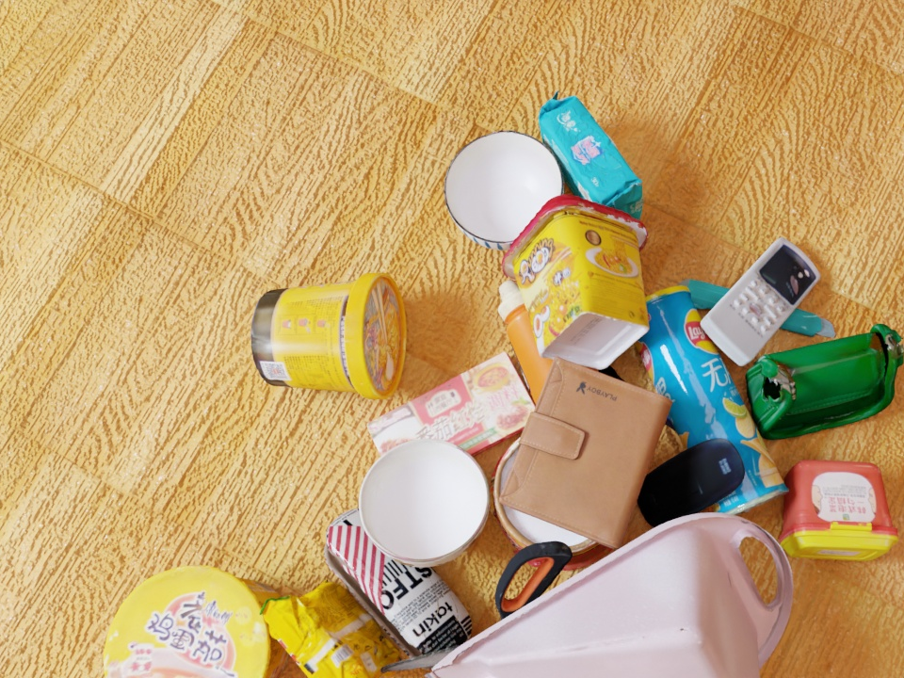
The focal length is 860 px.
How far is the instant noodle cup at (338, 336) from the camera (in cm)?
81.5
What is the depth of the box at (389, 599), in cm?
79.3
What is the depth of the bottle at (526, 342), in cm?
83.0
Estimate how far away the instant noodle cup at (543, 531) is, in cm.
77.1
